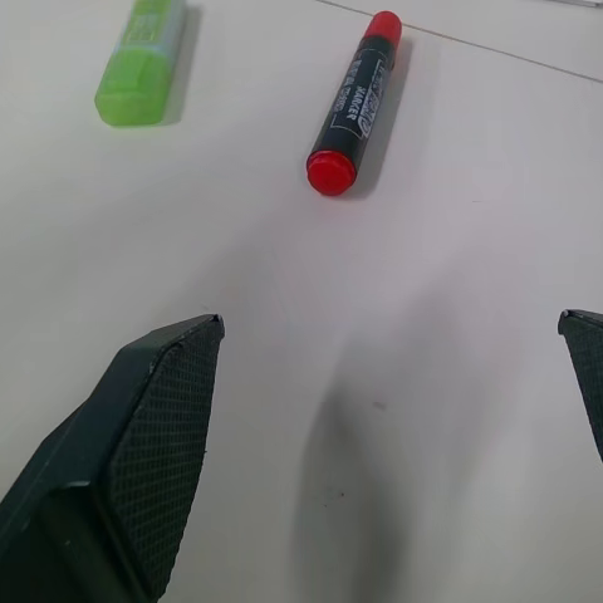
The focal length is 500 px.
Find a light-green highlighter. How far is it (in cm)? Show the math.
Location: (138, 76)
Edges: (112, 54), (172, 69)
Apparent span = sqrt((172 - 112)^2 + (69 - 54)^2) = 62 px
True span ≈ 2.6 cm
Depth = focal length * true span / apparent span = 500 * 2.6 / 62 = 21.0 cm
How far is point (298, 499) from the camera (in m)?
0.121
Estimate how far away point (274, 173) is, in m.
0.193
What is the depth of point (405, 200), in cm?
18.4
